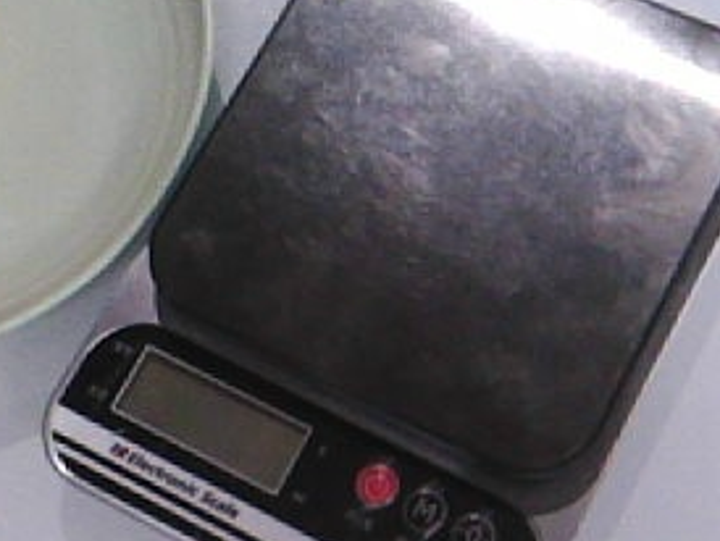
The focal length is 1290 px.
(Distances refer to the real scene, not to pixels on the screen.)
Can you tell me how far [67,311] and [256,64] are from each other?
3.84 inches

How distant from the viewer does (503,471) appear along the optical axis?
1.120 feet

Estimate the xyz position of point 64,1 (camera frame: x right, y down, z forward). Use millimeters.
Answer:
(-100, -91, 438)

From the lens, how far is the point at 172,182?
39.9 centimetres

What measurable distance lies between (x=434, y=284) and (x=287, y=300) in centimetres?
4.1

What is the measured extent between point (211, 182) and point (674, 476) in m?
0.16

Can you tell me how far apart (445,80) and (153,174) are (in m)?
0.09

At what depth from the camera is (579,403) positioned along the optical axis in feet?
1.12

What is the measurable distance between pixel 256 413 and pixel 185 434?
0.068ft

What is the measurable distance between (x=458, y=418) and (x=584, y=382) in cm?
3.5

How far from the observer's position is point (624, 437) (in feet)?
1.23

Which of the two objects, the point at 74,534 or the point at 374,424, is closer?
the point at 374,424

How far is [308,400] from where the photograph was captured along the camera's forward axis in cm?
36.2

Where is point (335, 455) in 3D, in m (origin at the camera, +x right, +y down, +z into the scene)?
(-0.007, 0.051, 0.355)

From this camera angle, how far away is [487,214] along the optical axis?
36.3 centimetres

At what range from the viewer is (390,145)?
1.226ft

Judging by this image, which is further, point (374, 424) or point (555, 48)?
point (555, 48)

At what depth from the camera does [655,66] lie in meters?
0.38

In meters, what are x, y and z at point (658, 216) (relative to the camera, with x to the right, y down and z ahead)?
(0.082, -0.015, 0.359)

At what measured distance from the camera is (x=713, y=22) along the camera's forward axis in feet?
1.39
